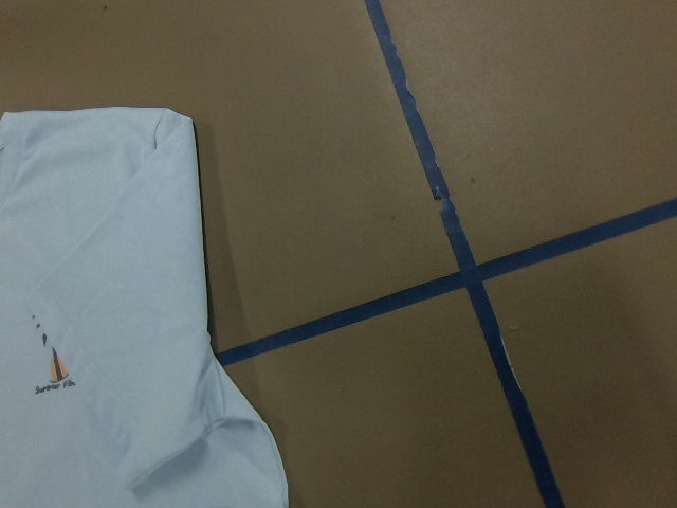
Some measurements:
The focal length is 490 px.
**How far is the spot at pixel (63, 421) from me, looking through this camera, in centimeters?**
35.4

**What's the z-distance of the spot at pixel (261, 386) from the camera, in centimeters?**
31.9

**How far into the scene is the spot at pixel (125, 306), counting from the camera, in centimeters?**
35.8

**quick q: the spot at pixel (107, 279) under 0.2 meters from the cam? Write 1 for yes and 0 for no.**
0

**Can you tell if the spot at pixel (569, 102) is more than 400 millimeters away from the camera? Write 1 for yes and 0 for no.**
0

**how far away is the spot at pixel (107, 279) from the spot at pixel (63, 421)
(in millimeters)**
106

